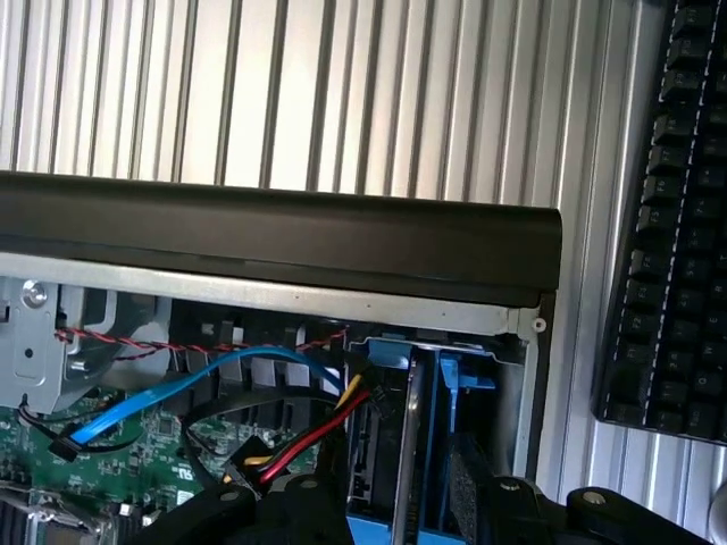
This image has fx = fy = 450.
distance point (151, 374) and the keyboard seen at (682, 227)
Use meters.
~0.396 m
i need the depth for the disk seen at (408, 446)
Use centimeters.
~18.7 cm
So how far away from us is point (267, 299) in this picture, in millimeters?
~176 mm
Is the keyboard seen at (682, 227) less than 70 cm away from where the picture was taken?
yes
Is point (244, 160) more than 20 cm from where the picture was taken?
yes
